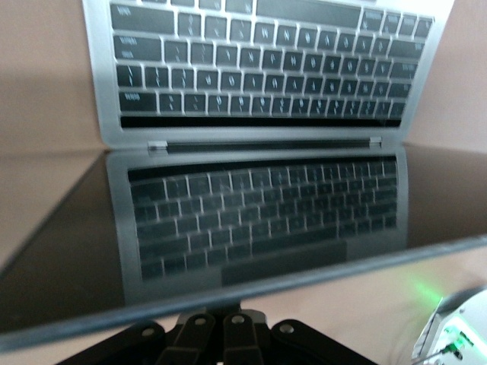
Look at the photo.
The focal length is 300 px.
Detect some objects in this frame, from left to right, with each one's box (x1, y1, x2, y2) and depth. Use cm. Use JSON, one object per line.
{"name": "silver laptop", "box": [84, 0, 454, 149], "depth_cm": 21.7}
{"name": "white electronic device", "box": [412, 287, 487, 365], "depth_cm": 57.9}

